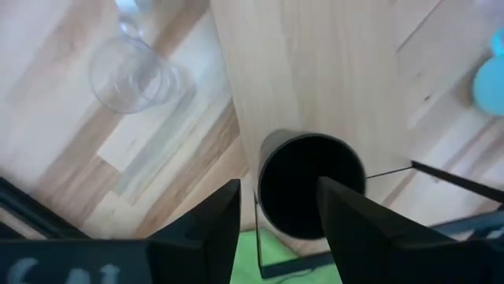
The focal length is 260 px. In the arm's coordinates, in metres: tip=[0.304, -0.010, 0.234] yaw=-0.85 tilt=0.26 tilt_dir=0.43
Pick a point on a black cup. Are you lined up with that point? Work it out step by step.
Black cup: at (302, 156)
Where the gripper would land: (261, 162)
Offset right in the image ≈ 0.033 m
Offset up in the image ≈ 0.001 m
Image right, in the arm's axes = (cos(yaw), sin(yaw)) = (cos(-0.85), sin(-0.85)) = (0.660, -0.751)
Image up, in the arm's axes = (-sin(yaw), cos(yaw)) = (0.751, 0.660)
Move = offset right × image right + offset up × image up = 0.033 × (0.660, -0.751) + 0.001 × (0.751, 0.660) = (0.023, -0.024) m
Goal = tip + move = (0.304, -0.010) + (0.023, -0.024) = (0.327, -0.034) m
Length of the move = √(0.023² + (-0.024)²) = 0.033 m
Lined up (within 0.02 m)? 0.033 ≥ 0.02, so no
